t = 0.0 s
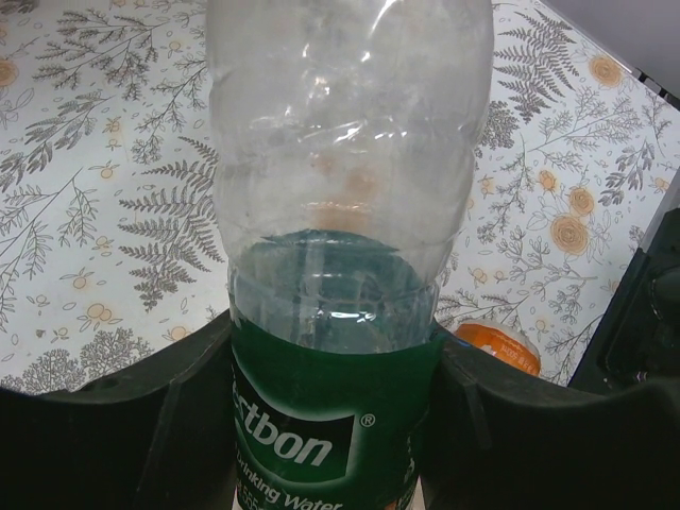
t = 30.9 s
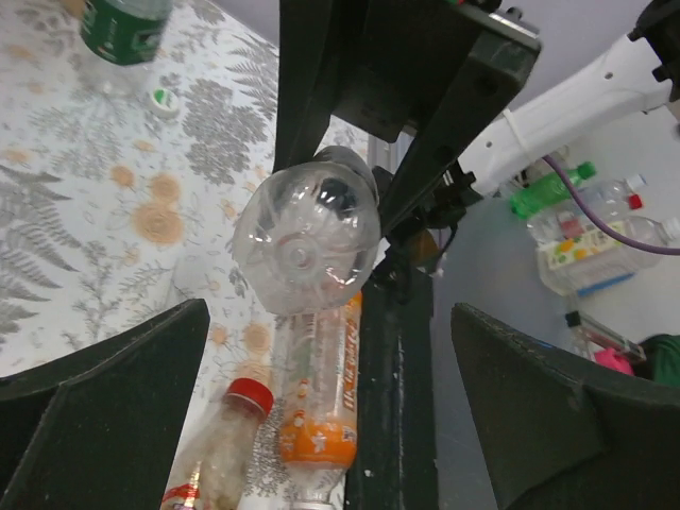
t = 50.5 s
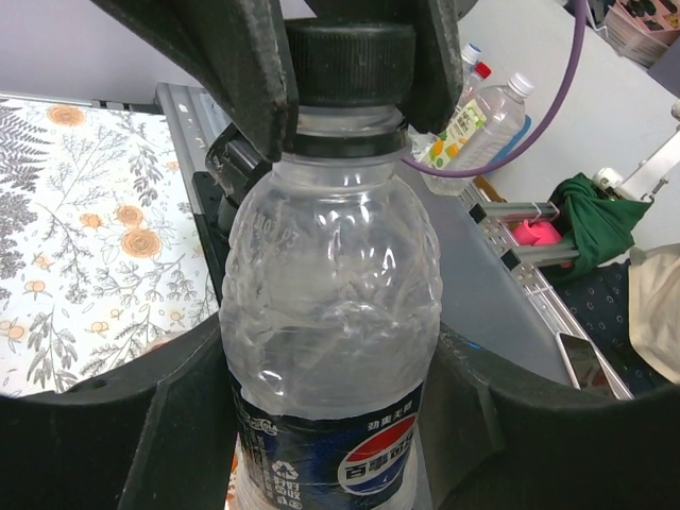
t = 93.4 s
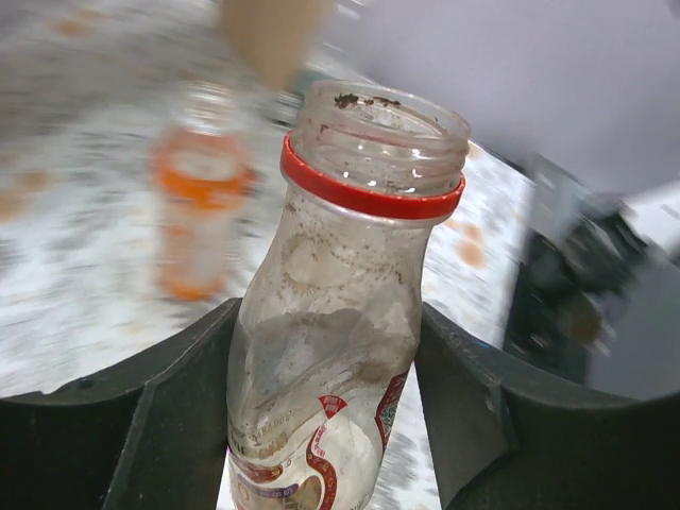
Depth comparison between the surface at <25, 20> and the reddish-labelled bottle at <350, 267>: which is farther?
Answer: surface at <25, 20>
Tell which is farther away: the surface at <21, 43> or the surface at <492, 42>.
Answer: surface at <492, 42>
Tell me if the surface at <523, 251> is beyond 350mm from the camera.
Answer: yes
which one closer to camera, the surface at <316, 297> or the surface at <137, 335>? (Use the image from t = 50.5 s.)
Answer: surface at <316, 297>
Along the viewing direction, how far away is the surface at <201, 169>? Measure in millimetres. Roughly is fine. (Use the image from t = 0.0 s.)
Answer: 339
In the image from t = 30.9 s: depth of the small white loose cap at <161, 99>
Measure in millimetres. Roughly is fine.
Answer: 437
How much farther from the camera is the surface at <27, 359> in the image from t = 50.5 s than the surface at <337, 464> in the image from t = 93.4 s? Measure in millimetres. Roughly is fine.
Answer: 224
